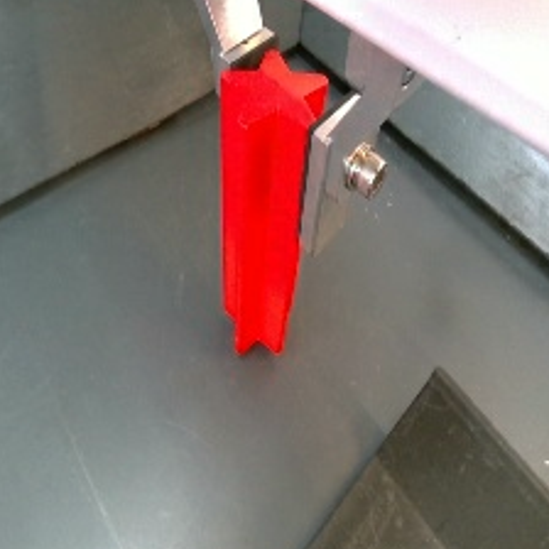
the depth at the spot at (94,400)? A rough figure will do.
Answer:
7 in
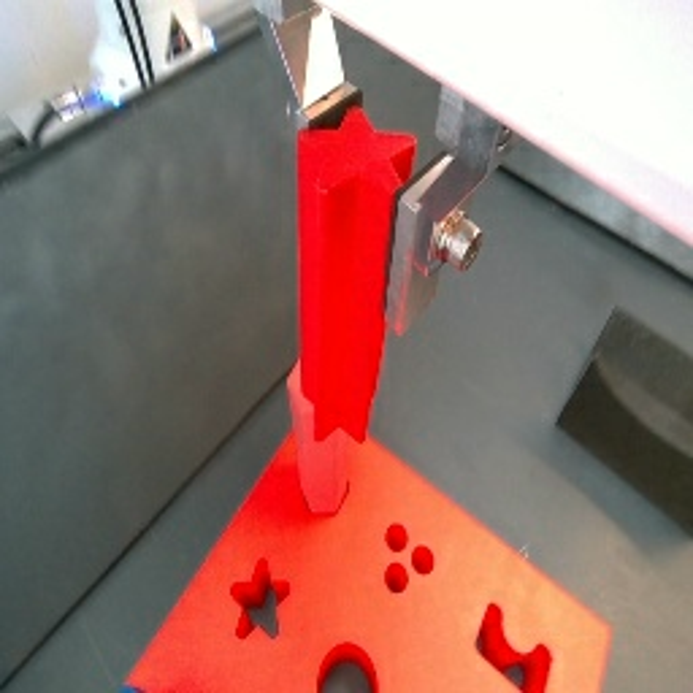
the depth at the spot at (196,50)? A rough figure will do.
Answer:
20 in
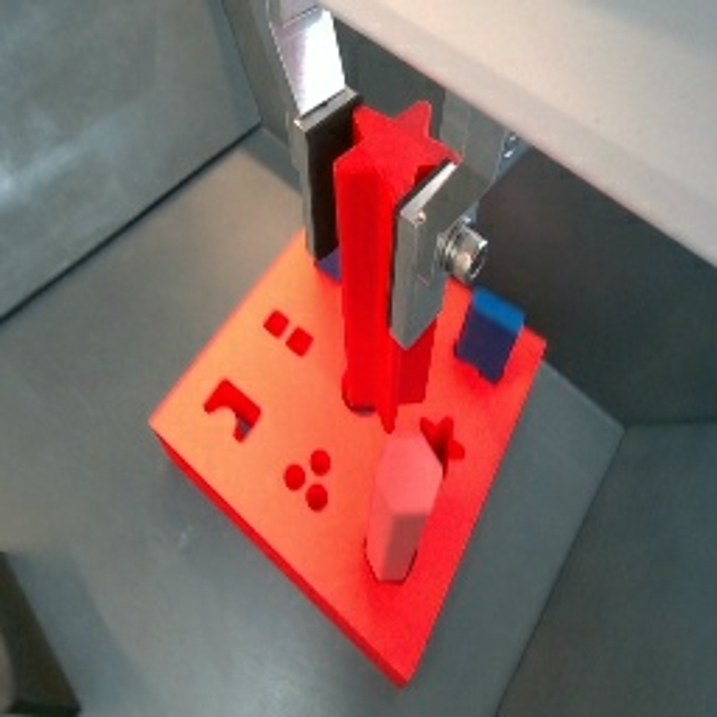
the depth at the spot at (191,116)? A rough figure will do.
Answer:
20 in
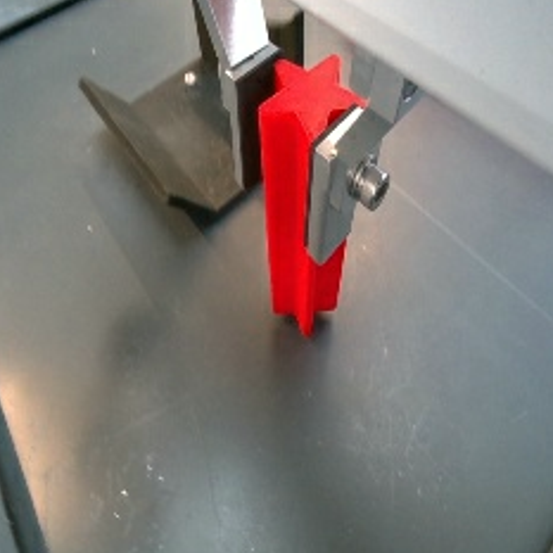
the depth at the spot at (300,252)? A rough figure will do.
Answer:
7 in
